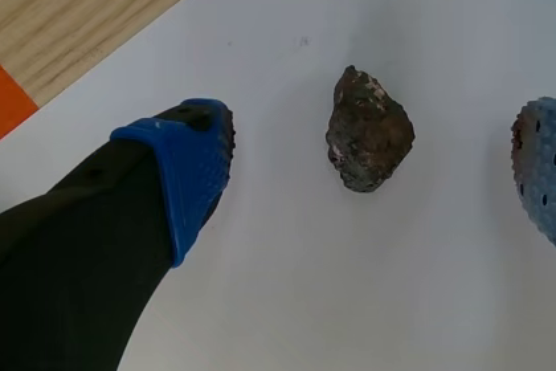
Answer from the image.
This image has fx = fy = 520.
How far should the jaws open to grab the large dark mineral in m?
=> Something like 0.019 meters.
From where the camera stands, is the white paper or the large dark mineral closer?
=> I'd say the large dark mineral.
